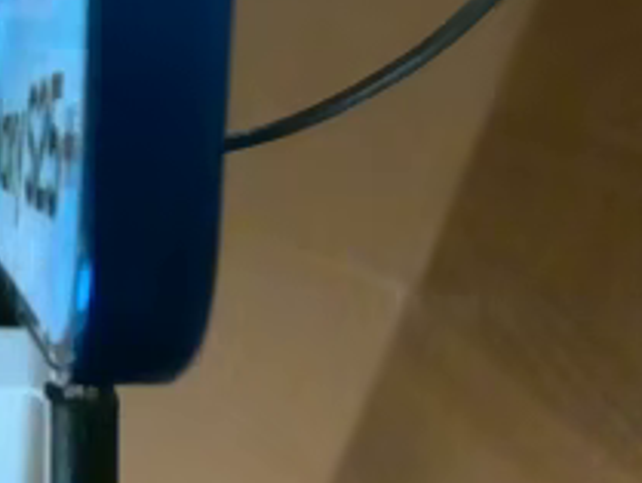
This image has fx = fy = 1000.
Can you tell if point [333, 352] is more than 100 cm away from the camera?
nope
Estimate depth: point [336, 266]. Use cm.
84.6 cm
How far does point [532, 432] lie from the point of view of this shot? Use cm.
69.3 cm
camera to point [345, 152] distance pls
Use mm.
829 mm
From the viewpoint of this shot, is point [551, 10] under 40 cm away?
nope
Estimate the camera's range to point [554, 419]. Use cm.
68.0 cm
